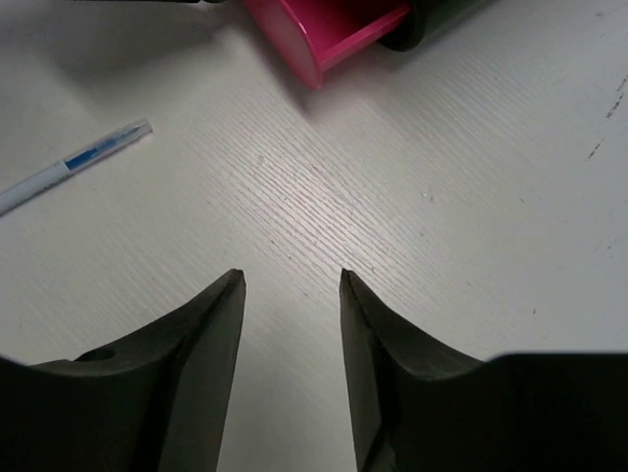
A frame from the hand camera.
**Question:** Find the depth of the point at (304, 398).
A: 236 mm
B: 113 mm
**Answer:** A

**Question:** What's the depth to the point at (69, 50)?
A: 400 mm
B: 259 mm
**Answer:** B

**Question:** I'd like the distance from the camera to the point at (419, 371).
A: 136 mm
B: 66 mm
**Answer:** B

